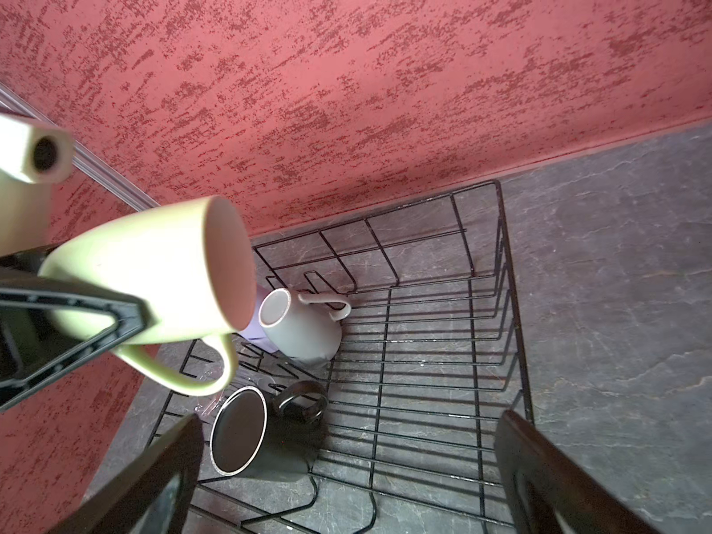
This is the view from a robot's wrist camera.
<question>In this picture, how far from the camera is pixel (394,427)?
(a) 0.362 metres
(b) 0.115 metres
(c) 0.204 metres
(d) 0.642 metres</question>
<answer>(a)</answer>
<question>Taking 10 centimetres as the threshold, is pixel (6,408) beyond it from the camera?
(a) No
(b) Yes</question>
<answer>(b)</answer>
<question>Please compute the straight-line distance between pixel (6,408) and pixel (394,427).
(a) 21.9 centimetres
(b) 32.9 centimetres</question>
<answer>(b)</answer>
